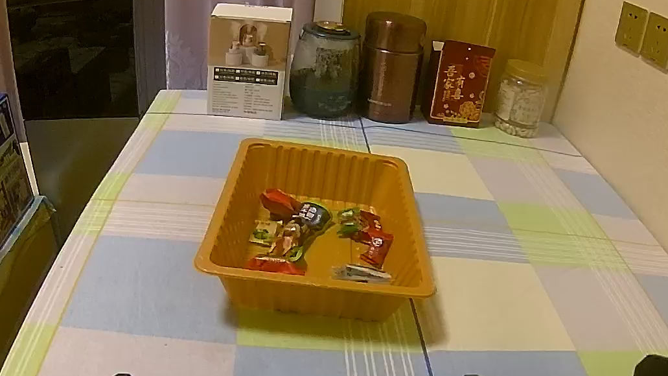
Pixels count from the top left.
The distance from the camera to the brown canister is 81.5 centimetres.
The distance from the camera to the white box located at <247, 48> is 73.7 centimetres.
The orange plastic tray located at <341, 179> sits 62.0 centimetres from the camera.
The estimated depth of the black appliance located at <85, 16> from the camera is 85.0 centimetres.
